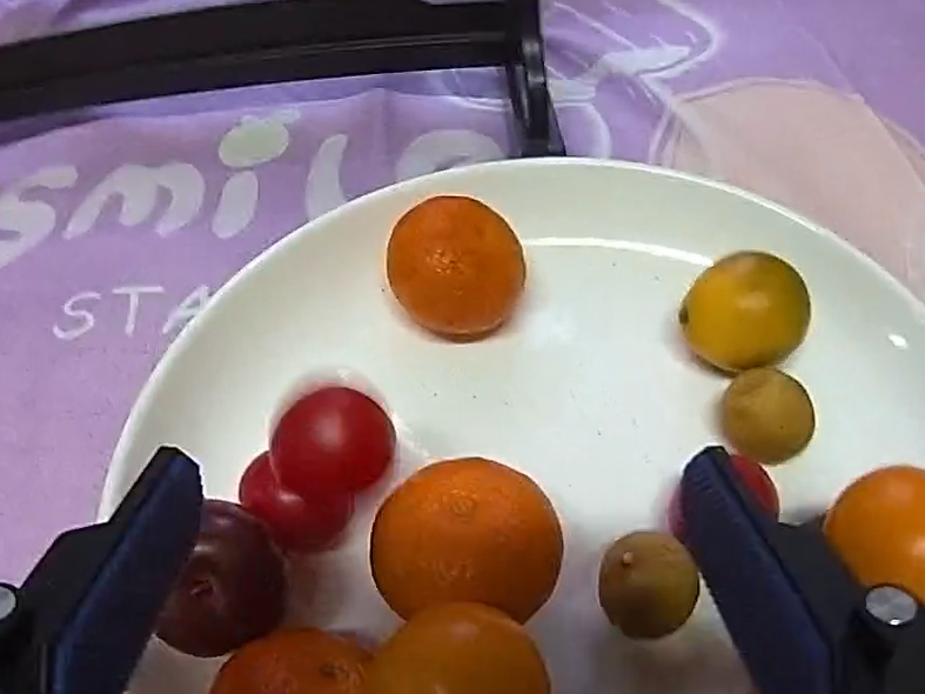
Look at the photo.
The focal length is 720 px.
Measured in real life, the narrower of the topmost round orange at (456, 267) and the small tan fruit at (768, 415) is the small tan fruit.
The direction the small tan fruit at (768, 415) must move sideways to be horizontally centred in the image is left.
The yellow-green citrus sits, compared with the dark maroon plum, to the right in the photo.
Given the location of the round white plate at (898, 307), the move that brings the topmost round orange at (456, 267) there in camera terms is 6 inches to the right, 1 inch down and 0 inches back.
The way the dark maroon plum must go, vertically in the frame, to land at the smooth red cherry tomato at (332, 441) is up.
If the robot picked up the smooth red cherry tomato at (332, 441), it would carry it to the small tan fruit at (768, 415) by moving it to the right in the frame.
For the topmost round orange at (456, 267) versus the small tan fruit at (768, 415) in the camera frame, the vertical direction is up.
